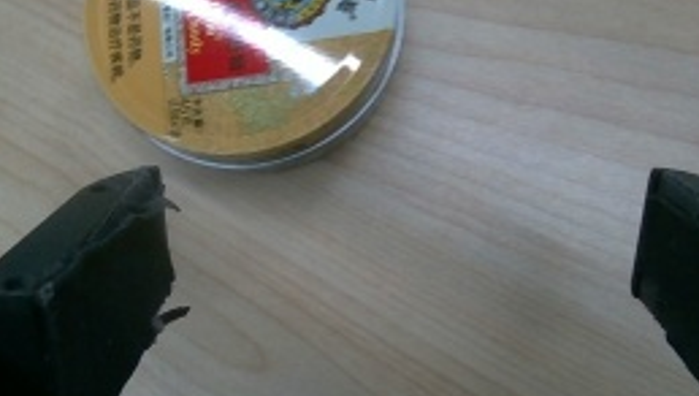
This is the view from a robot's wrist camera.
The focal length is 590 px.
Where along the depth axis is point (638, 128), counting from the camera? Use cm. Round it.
13 cm, roughly.

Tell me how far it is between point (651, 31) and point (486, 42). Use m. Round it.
Roughly 0.04 m in a straight line.

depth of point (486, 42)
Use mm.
Estimated at 140 mm.

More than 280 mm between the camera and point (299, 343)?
No

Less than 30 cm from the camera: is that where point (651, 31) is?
Yes

